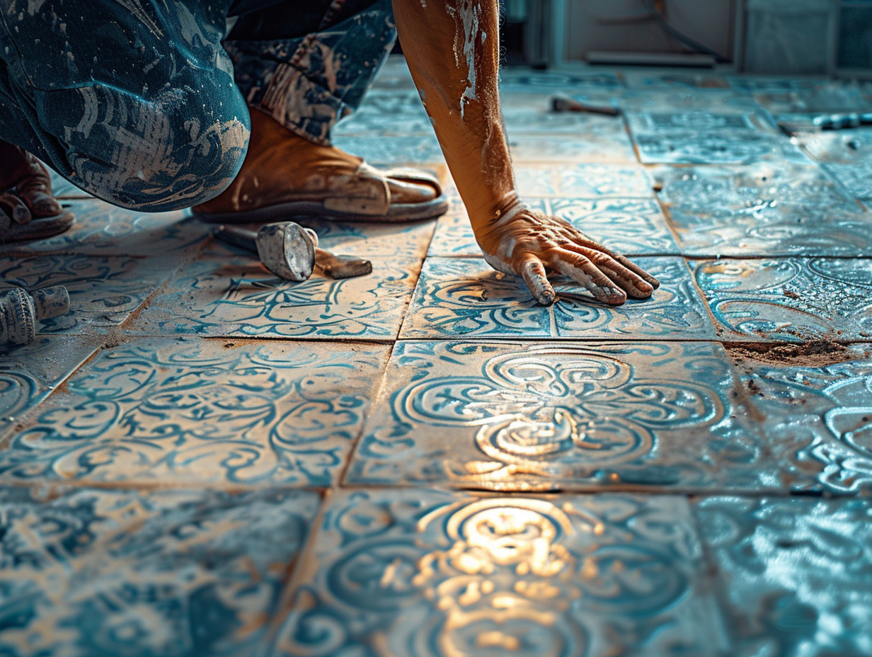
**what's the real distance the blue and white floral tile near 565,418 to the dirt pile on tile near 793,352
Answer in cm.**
22.3 centimetres.

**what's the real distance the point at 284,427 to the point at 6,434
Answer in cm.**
20.8 centimetres.

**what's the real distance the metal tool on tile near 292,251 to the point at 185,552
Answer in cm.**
42.8 centimetres.

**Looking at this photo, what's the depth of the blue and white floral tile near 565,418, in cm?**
94.1 centimetres.

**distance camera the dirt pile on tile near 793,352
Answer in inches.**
40.7 inches.

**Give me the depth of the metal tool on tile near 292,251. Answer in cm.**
119.2 centimetres.

